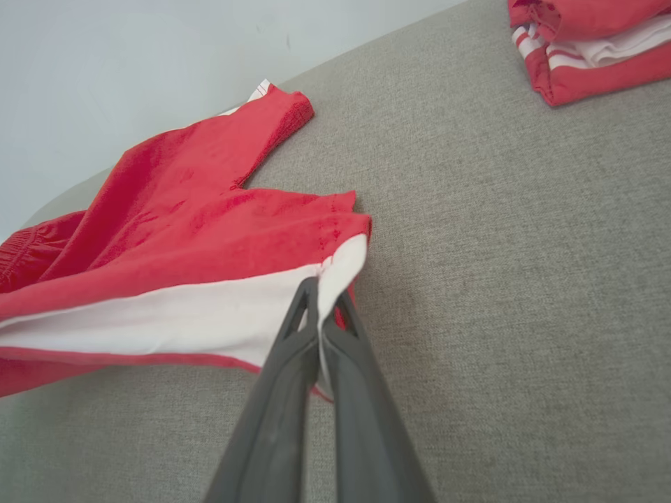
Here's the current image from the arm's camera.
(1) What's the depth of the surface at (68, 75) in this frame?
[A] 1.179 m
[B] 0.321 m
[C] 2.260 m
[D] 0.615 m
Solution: D
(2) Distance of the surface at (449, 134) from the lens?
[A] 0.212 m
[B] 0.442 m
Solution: A
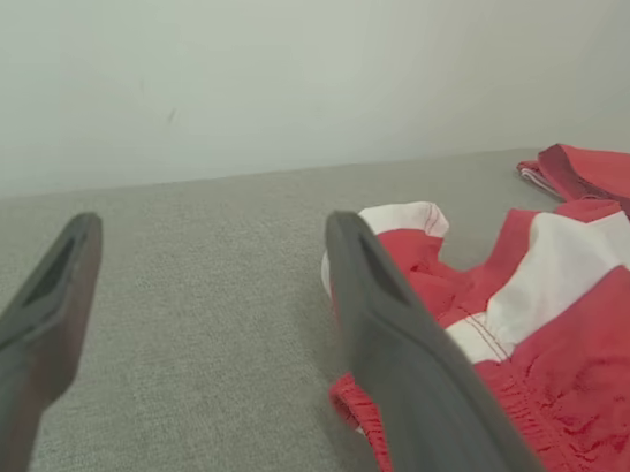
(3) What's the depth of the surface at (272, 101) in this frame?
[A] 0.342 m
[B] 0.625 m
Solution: B
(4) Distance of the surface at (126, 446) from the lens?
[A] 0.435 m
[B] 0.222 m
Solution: B
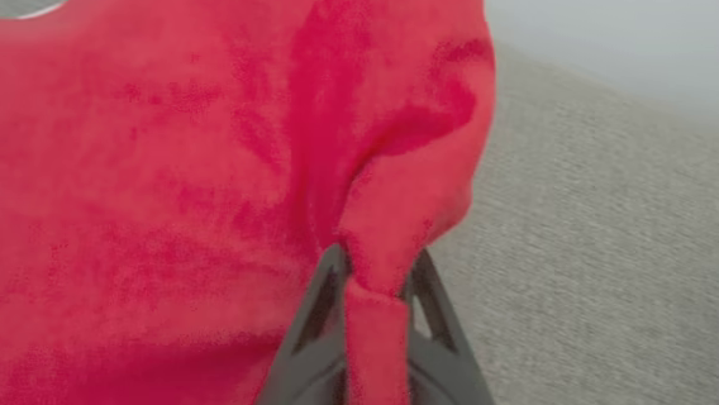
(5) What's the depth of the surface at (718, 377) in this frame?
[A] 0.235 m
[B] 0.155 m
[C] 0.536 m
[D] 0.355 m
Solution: B
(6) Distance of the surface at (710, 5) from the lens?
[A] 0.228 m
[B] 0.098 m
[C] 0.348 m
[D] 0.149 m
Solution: C
